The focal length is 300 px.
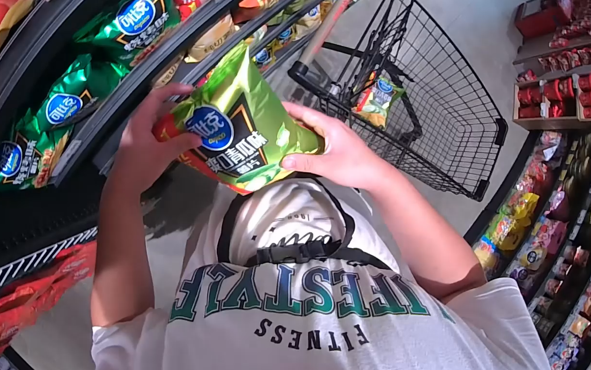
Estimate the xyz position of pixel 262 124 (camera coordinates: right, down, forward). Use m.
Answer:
(-0.034, -0.064, 0.308)

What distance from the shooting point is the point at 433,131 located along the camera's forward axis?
108.6cm

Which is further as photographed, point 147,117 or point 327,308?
point 147,117

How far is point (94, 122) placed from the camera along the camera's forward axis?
44.2 centimetres

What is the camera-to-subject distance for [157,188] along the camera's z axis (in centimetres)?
124.2

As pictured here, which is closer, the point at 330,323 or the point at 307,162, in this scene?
the point at 330,323

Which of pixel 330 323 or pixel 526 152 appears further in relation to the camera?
pixel 526 152

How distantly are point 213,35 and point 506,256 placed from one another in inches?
71.48

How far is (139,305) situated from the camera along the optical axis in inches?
13.15

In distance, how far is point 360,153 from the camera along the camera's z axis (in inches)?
14.20

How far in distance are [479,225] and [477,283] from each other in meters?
1.484

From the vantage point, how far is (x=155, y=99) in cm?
29.0

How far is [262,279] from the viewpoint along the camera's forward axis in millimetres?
283

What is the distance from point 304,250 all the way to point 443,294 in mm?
216

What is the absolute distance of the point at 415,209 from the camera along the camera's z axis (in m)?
0.357

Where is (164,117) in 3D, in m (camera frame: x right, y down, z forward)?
(-0.146, -0.077, 0.307)

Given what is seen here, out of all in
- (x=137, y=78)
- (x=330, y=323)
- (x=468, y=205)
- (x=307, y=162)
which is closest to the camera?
(x=330, y=323)

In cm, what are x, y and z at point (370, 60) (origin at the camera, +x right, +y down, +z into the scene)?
(22.5, -36.1, 79.6)

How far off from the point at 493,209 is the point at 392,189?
1.687 m

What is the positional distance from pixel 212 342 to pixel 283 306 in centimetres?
7.4

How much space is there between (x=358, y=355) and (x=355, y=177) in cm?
21.0

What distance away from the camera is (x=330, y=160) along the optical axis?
1.162 ft

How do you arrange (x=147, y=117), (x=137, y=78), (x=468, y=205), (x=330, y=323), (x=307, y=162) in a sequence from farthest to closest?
(x=468, y=205) → (x=137, y=78) → (x=307, y=162) → (x=147, y=117) → (x=330, y=323)
